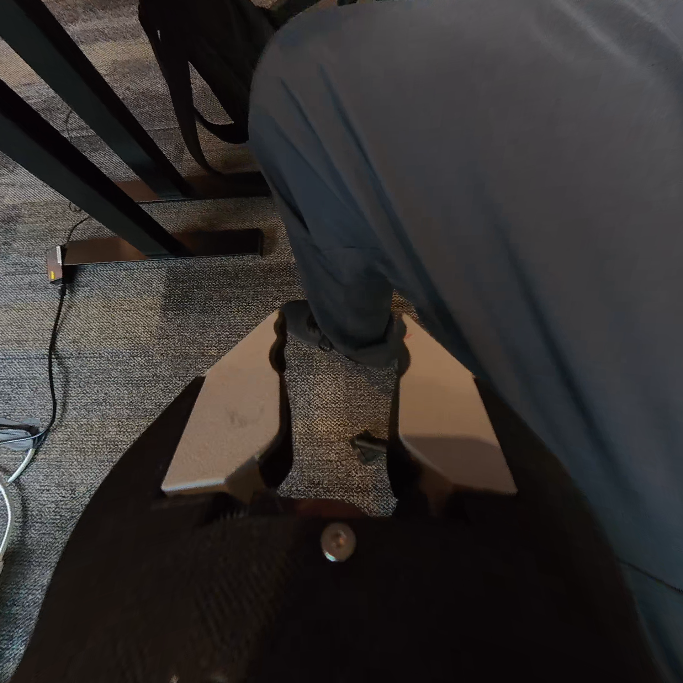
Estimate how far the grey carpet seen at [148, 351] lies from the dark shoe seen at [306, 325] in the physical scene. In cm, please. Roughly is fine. 44 cm
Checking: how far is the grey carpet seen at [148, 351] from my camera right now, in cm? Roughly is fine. 74 cm
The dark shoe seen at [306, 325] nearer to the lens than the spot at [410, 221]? no
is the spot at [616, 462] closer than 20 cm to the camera yes
